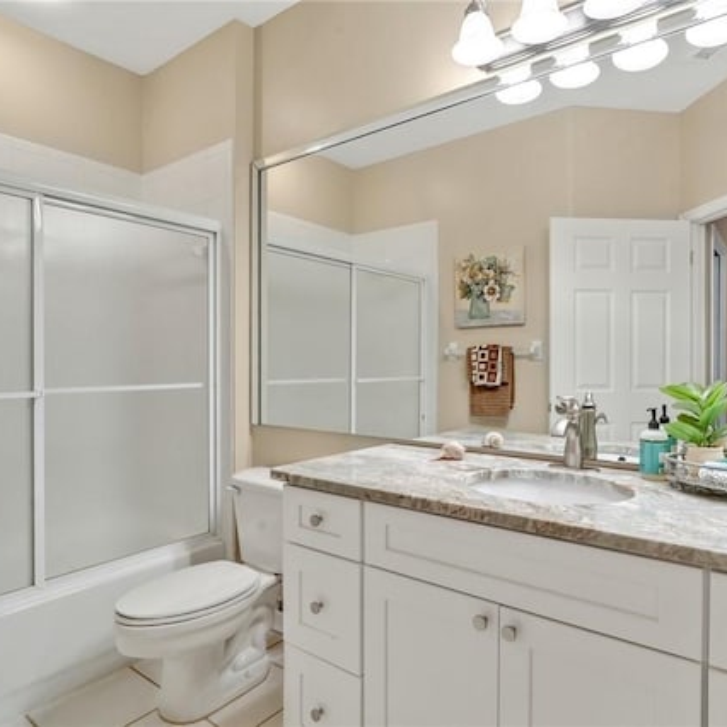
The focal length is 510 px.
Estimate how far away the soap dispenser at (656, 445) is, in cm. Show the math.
Edge pixels: (654, 407), (654, 475)
Physical size ≈ 17.6 cm
Size in the image = 475 − 407 = 68 px
Depth = focal length × physical size / size in the image = 510 × 17.6 / 68 = 132.0 cm
